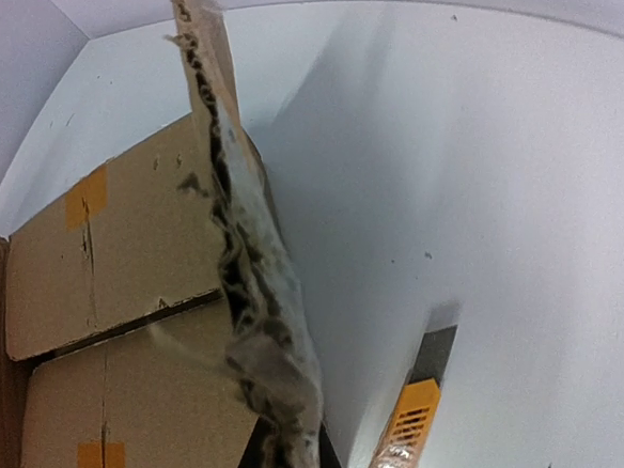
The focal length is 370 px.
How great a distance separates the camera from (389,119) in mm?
267

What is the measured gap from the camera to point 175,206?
211 mm

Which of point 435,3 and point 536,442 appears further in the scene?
point 435,3

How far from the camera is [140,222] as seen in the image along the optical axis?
21.5 cm

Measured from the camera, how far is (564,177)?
0.209 meters

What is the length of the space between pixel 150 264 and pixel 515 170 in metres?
0.243

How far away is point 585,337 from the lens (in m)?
0.173

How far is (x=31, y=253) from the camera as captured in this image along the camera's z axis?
0.806ft

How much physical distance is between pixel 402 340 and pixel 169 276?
0.462 ft

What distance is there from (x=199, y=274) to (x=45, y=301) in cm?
14.6

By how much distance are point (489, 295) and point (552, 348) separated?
52 mm

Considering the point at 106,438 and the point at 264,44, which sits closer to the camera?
the point at 106,438

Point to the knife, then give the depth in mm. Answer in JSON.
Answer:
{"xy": [404, 439], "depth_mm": 176}

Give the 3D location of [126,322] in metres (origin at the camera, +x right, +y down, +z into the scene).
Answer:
(-0.110, 0.052, 0.195)

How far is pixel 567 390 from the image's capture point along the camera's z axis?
0.165 metres

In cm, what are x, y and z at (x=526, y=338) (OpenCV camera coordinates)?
(12.7, 6.0, 18.6)

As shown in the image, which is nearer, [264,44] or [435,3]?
[435,3]

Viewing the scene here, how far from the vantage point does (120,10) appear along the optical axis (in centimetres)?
47.9
